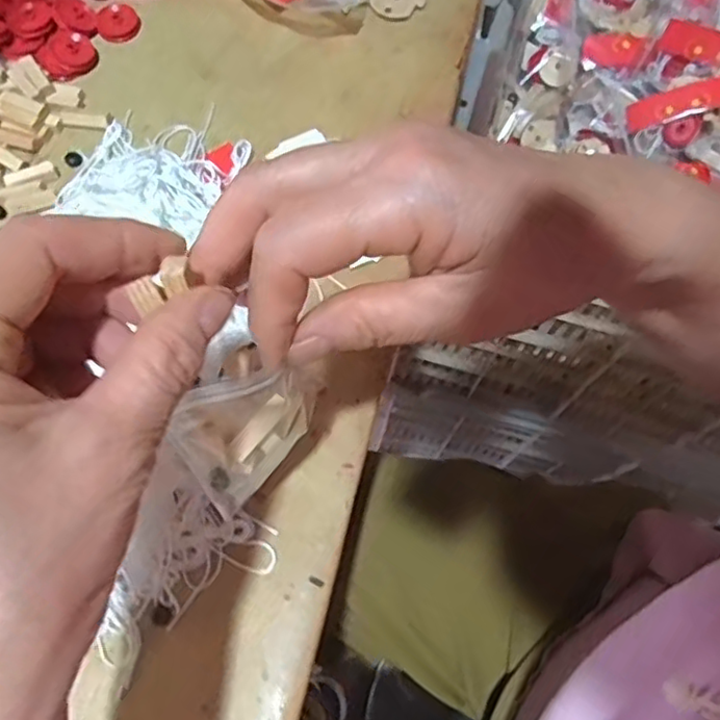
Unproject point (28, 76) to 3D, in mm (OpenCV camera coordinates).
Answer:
(-212, -182, 422)

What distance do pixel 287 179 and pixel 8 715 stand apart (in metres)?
0.152

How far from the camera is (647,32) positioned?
60.6 cm

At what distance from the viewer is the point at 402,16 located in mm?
463

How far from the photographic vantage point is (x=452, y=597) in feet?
1.435

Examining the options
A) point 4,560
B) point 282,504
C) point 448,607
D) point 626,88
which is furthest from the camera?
point 626,88

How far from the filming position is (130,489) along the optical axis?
0.162 metres

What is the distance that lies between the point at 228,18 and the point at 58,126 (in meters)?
0.143

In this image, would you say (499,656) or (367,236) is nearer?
(367,236)

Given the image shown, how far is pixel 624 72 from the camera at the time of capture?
605 mm

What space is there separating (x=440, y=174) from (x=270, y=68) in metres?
0.321

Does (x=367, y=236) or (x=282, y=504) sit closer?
(x=367, y=236)

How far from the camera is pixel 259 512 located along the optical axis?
1.106 feet

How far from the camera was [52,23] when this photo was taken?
0.445 m

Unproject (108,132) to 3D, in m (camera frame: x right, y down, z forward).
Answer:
(-0.161, -0.145, 0.422)

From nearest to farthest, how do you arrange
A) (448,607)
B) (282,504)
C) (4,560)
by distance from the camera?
1. (4,560)
2. (282,504)
3. (448,607)

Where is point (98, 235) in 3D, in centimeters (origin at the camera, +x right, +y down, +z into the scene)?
(-7.1, -3.4, 17.8)

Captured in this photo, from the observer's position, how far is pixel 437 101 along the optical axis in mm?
429

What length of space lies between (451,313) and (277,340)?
5.4 cm

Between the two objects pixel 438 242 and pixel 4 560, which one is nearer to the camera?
pixel 4 560

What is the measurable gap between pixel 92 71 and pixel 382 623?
0.421 m

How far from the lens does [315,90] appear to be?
442mm
